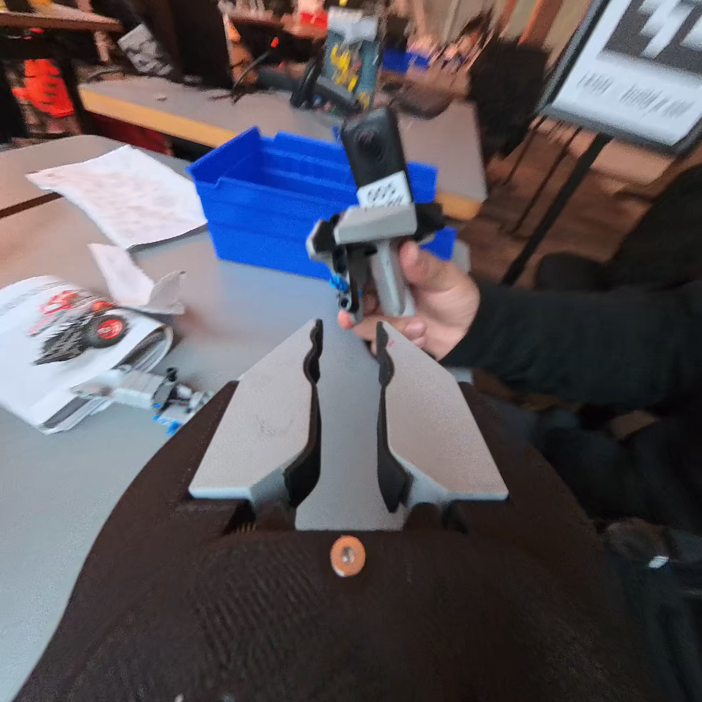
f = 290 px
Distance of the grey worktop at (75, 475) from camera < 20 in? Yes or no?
Yes

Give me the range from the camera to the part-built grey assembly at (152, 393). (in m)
It's roughly 0.213 m from the lens.

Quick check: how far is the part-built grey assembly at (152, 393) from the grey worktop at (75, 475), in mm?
65 mm or so.

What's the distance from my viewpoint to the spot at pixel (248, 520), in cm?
That's 6.3 cm.

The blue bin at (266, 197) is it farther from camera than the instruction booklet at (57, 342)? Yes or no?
Yes

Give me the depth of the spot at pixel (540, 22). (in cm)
I'd estimate 252.0 cm.

